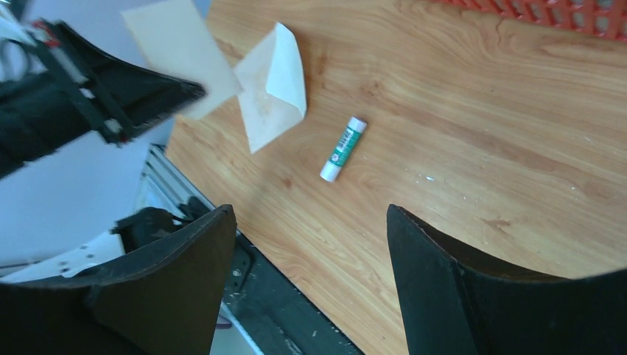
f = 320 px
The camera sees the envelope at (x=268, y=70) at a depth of 487 millimeters.
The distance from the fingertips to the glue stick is 235 millimeters.
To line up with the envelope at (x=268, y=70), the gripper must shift left.
